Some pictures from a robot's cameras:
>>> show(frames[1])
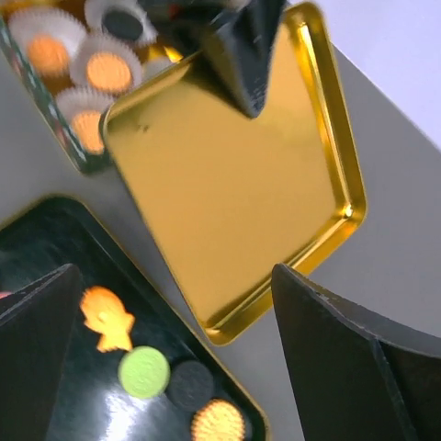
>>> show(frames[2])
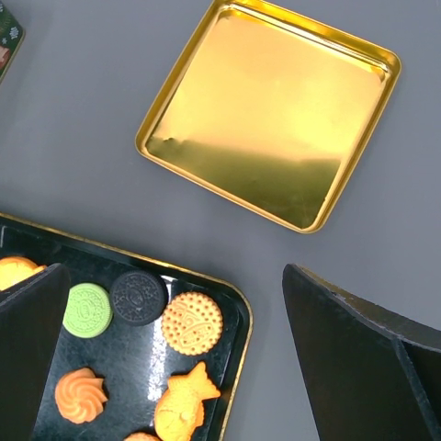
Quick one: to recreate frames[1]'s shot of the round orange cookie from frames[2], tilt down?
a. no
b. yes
b.
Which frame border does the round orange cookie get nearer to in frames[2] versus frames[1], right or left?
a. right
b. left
a.
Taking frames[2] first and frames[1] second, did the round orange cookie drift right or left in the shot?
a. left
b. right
a.
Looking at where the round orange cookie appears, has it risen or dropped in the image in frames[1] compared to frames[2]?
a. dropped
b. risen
b.
